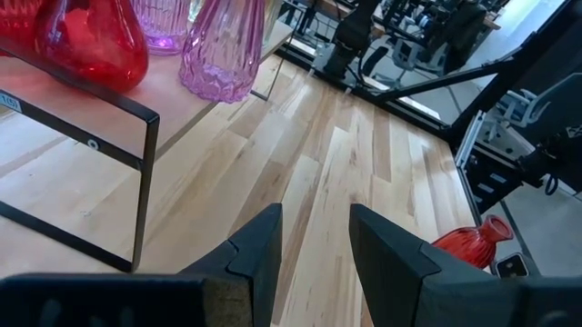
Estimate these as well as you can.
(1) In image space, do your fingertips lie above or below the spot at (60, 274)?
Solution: Above.
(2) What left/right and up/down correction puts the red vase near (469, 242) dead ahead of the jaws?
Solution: Right: 22.8 cm and down: 17.7 cm.
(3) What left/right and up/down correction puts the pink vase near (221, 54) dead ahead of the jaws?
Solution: Left: 7.5 cm and up: 5.9 cm.
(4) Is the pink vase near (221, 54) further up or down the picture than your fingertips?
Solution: Up.
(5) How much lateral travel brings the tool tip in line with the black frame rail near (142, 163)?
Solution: Left: 10.7 cm.
